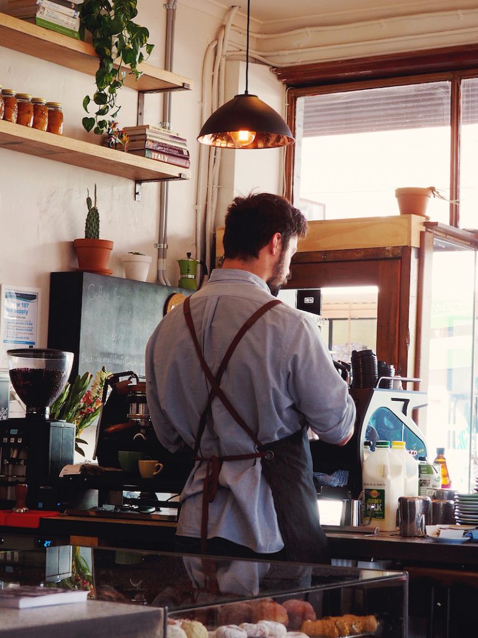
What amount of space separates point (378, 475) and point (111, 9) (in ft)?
9.93

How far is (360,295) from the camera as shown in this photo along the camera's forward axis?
548 cm

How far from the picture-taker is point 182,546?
7.78 ft

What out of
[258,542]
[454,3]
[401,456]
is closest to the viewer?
[258,542]

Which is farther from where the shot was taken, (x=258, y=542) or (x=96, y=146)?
(x=96, y=146)

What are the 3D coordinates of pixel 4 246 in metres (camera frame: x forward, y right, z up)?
(4.66, -1.14, 0.35)

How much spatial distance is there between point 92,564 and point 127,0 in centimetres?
383

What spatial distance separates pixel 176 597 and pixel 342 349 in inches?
177

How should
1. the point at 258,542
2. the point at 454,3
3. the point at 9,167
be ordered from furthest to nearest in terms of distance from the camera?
the point at 454,3
the point at 9,167
the point at 258,542

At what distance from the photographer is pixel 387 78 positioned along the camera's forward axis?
592 cm

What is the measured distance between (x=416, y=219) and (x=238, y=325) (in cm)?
309

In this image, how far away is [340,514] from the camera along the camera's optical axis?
8.84ft

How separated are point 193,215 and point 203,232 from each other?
0.39ft

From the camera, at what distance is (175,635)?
117cm

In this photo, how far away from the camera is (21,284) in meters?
4.73

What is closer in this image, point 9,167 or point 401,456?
point 401,456

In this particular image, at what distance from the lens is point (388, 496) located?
2684mm

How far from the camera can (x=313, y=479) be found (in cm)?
271

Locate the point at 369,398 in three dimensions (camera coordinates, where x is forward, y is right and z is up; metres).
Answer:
(2.87, 0.39, -0.24)

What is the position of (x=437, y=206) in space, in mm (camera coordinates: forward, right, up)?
(5668, 1165, 660)

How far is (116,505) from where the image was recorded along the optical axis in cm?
315

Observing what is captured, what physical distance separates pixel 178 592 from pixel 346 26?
5121 millimetres

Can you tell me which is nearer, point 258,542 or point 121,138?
point 258,542
